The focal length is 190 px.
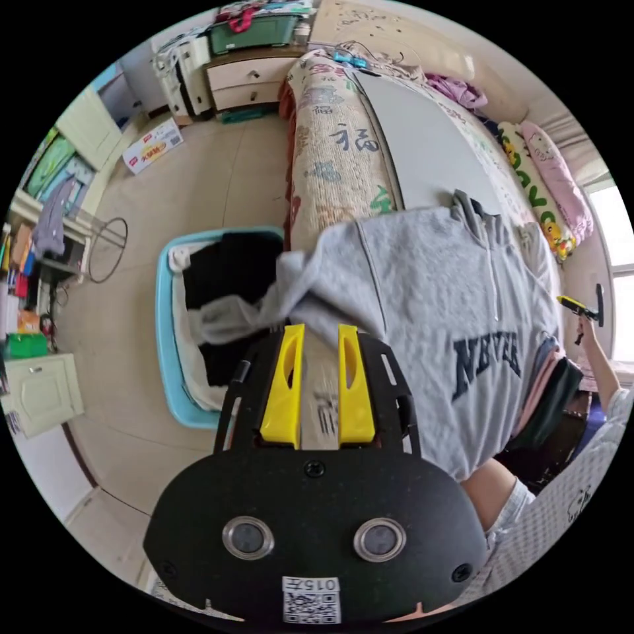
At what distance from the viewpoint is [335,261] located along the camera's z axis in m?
0.27

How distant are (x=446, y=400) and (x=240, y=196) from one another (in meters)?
1.00

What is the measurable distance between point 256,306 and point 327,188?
0.959ft

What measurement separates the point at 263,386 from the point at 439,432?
13.98 inches

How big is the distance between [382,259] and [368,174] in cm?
18.3

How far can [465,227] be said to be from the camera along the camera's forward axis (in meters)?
0.27

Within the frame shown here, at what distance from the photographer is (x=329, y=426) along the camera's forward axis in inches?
10.36

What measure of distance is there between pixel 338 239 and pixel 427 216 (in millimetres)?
176

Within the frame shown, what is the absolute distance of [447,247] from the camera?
10.55 inches

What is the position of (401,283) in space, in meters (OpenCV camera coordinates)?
(0.126, -0.060, 0.263)

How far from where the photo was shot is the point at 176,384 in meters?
0.44

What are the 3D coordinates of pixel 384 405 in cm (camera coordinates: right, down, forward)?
(2.7, 3.4, 7.0)

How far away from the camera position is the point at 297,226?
288 mm

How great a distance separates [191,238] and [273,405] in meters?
0.53

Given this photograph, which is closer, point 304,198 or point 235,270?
point 304,198

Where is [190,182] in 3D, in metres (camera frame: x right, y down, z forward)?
(-0.663, -0.724, 0.648)

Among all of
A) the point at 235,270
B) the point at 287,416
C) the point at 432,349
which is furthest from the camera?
the point at 235,270

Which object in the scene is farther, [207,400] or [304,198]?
[207,400]

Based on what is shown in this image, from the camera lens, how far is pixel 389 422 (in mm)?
64

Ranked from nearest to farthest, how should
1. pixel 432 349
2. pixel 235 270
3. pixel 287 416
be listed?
pixel 287 416 → pixel 432 349 → pixel 235 270

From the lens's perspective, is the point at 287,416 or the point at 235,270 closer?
the point at 287,416

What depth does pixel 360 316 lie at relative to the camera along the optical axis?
0.807 ft

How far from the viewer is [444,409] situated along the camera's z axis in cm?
26.3
